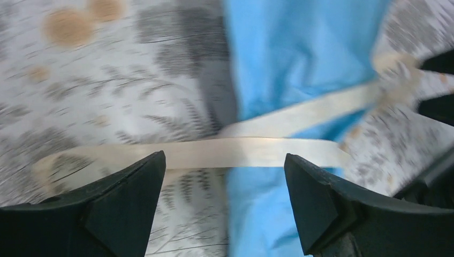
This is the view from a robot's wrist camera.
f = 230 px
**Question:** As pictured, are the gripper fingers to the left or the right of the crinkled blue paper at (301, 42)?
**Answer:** left

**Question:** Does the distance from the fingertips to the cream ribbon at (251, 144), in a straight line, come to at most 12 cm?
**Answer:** yes

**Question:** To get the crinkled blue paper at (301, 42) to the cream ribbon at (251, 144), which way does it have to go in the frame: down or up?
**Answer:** down

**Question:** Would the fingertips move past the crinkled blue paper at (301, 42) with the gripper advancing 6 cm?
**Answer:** no

